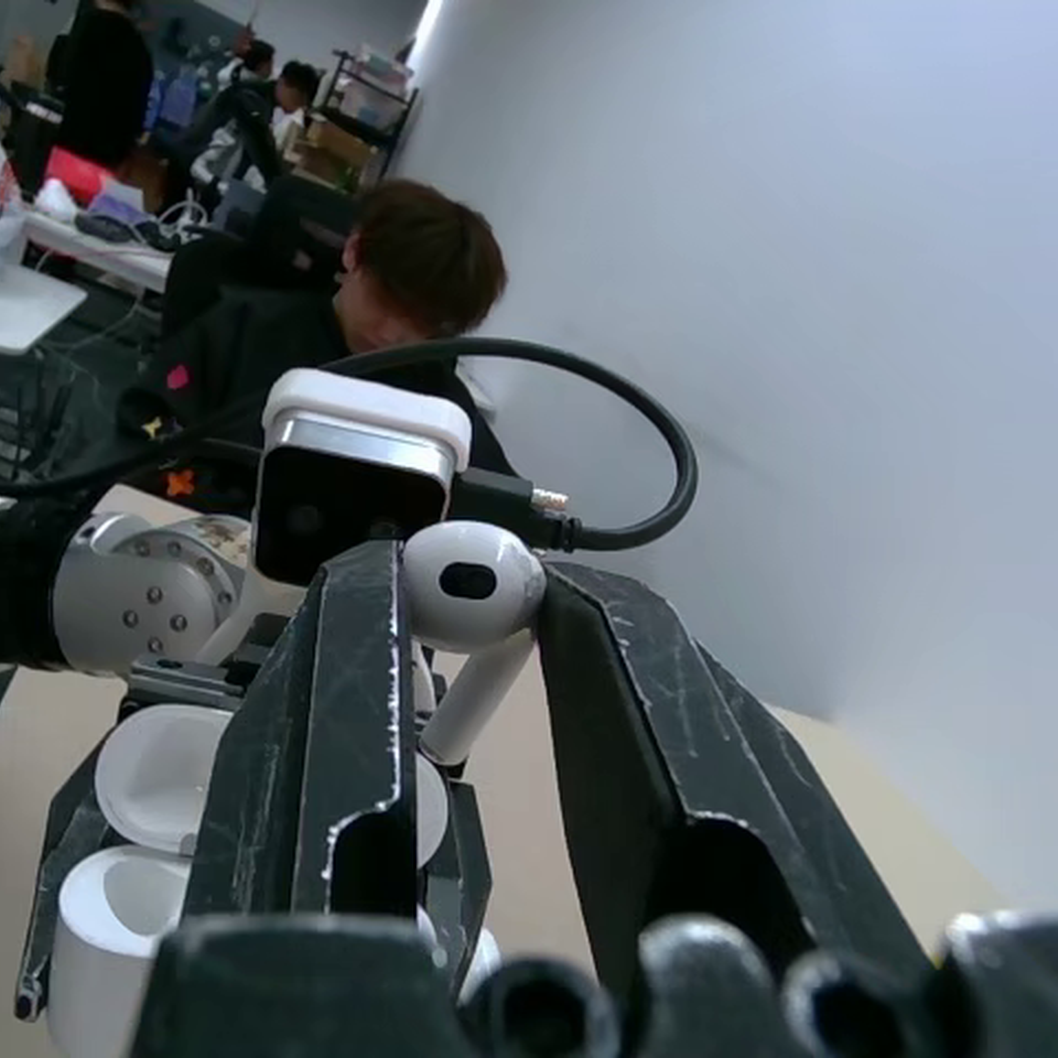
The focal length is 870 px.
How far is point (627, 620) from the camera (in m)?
0.08
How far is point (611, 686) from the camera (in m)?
0.07
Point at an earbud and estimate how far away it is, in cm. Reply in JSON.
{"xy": [474, 583], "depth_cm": 9.7}
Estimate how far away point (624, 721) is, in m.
0.07
